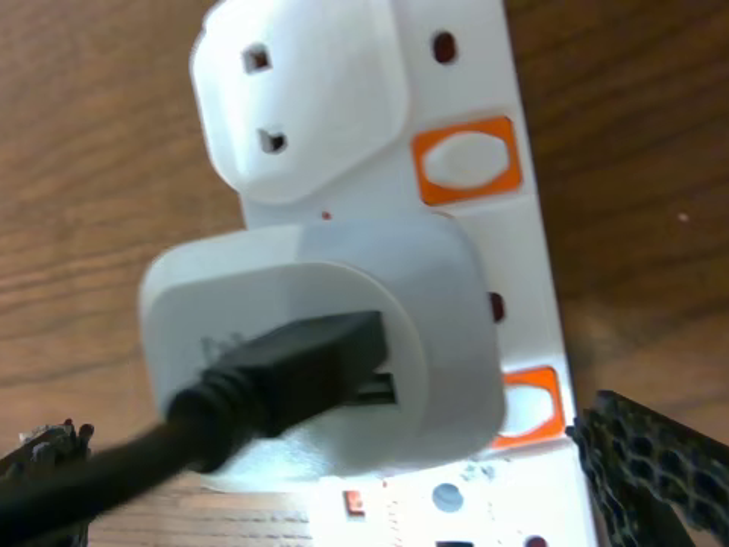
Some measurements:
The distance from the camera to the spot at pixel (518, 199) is 106mm.
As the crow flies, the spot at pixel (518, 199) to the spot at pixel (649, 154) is 36mm.
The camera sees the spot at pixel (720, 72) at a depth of 112mm.
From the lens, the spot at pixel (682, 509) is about 71mm away.
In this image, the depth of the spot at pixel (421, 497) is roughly 113mm.
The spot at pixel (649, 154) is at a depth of 117mm.
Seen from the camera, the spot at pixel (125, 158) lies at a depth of 150mm.
